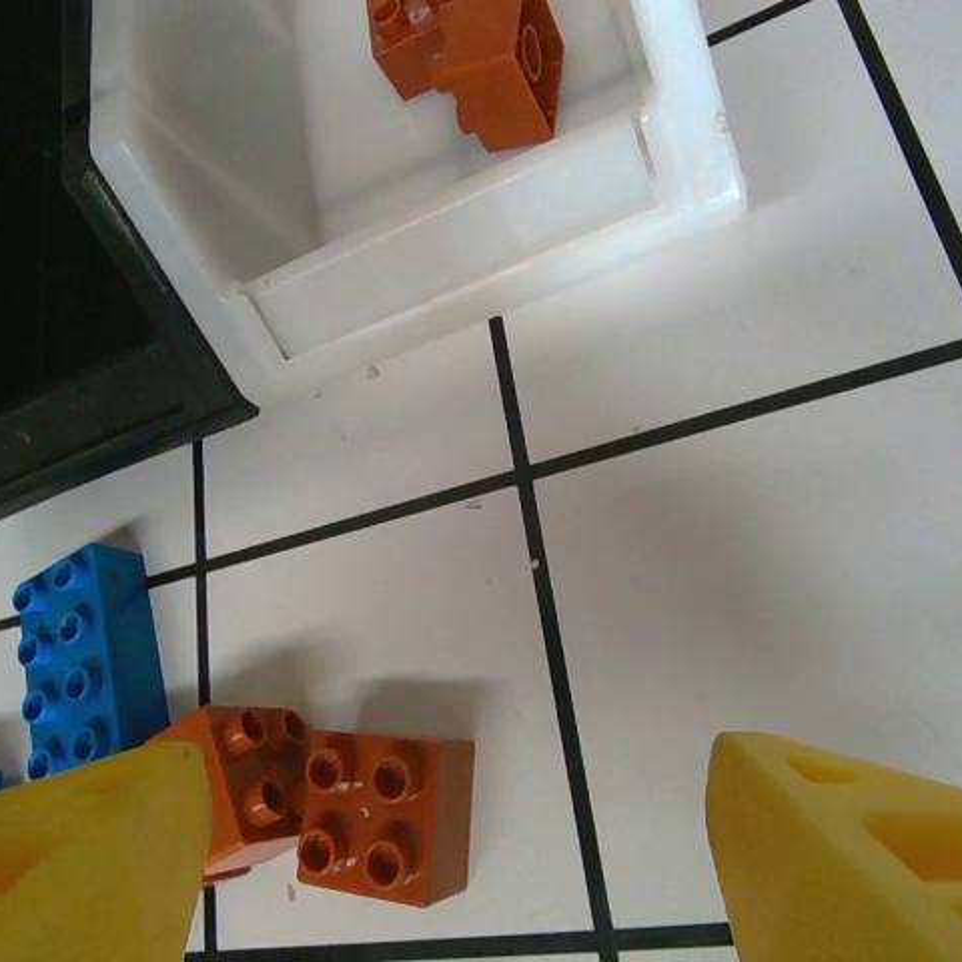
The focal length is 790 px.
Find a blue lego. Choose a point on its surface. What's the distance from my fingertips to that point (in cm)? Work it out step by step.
Where the fingertips would meet: at (453, 781), depth ≈ 9.3 cm
Blue lego: at (87, 650), depth ≈ 21.3 cm
Forward = object depth - fingertip depth = 21.3 - 9.3 = 12.0 cm
Right of the fingertips ≈ -9.6 cm
Down from the fingertips ≈ 0.9 cm
Total distance = √(forward² + right² + down²) = √(12.0² + (-9.6)² + 0.9²) = 15.4 cm
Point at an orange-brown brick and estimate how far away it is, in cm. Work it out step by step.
Pixel: (389, 800)
Opposite edges: (305, 814), (469, 826)
Span in pixels = √((469 - 305)² + (826 - 814)²) = 164 px
Actual span ≈ 3.5 cm
Depth = focal length · actual span / span in pixels = 790 · 3.5 / 164 = 16.9 cm
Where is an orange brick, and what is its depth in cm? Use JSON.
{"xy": [502, 59], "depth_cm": 18.6}
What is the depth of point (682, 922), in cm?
15.1
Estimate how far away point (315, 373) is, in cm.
18.8
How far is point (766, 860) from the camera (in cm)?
7.7
